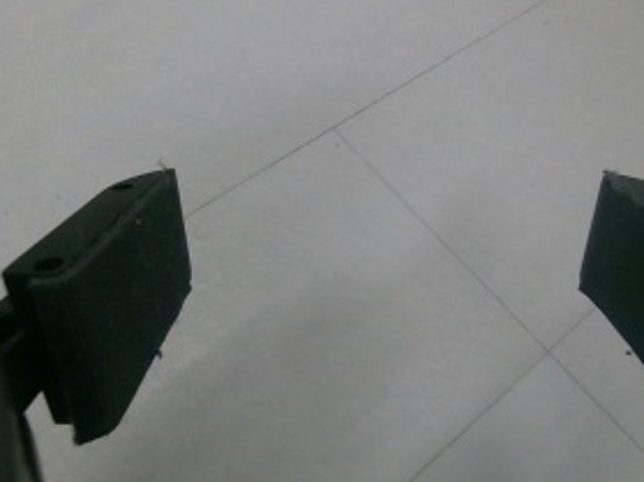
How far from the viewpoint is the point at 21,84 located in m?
0.171

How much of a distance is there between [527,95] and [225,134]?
0.102 metres

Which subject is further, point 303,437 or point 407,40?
point 407,40

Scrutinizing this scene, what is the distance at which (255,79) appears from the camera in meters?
0.171

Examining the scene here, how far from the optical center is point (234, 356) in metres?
0.128

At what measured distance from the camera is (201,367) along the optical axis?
12.7cm

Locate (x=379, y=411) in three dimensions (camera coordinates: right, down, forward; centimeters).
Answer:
(1.4, 4.2, 12.1)

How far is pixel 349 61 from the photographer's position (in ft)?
0.574

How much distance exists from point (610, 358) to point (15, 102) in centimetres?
19.4

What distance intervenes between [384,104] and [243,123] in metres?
0.046

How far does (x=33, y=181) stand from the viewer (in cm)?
15.3

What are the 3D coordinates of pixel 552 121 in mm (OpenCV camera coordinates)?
(77, -40, 162)

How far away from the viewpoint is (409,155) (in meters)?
0.156

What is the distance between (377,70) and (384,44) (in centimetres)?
1.3

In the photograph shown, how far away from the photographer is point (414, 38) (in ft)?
0.590

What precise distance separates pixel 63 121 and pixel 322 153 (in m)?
0.083

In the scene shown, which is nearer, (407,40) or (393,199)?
(393,199)

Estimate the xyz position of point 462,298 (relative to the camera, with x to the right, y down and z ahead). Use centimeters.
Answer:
(3.8, 1.6, 13.4)

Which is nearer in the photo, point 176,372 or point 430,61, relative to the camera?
point 176,372

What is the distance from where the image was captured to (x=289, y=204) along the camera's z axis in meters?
0.148

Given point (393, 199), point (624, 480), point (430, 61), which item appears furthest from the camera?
point (430, 61)

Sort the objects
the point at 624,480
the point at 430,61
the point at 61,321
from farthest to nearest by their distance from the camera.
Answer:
the point at 430,61 → the point at 624,480 → the point at 61,321

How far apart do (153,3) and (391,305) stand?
0.143m
